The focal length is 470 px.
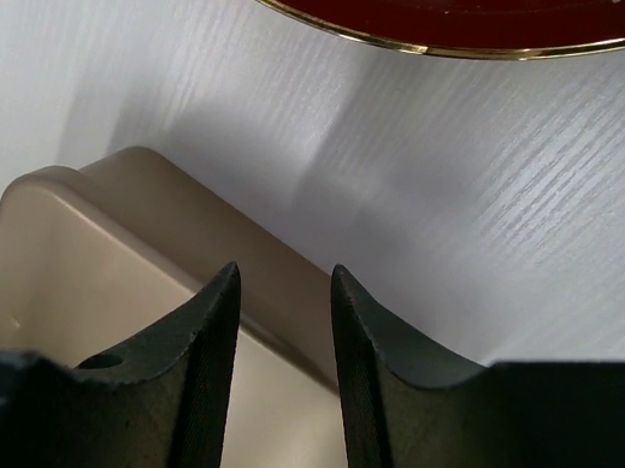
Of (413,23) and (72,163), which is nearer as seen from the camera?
(413,23)

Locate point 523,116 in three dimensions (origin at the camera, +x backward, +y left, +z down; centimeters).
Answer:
(-15.4, -6.8, -3.8)

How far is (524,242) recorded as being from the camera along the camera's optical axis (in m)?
0.173

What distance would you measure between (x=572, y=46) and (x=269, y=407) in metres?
0.137

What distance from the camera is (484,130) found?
0.160 metres

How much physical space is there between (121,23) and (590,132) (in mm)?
174

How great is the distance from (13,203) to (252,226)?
0.087 m

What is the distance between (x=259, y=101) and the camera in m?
0.178

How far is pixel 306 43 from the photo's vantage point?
0.163 m

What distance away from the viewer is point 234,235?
183 mm

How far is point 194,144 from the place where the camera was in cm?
19.5

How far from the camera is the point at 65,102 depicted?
205 millimetres

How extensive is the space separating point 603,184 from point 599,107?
0.085ft

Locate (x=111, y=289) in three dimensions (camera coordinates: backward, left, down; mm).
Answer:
(-154, 67, 18)

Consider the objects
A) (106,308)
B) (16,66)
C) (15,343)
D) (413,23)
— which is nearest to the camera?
(413,23)

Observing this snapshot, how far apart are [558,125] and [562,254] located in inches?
1.86

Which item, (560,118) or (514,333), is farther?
(514,333)

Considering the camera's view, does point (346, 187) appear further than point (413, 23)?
Yes

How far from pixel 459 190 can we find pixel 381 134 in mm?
35

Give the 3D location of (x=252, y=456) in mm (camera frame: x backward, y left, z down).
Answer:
(-169, 22, 79)

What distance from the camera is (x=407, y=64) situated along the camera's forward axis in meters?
0.157

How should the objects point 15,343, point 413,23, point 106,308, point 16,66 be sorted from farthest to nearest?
point 16,66, point 15,343, point 106,308, point 413,23

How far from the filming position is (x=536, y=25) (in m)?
0.129
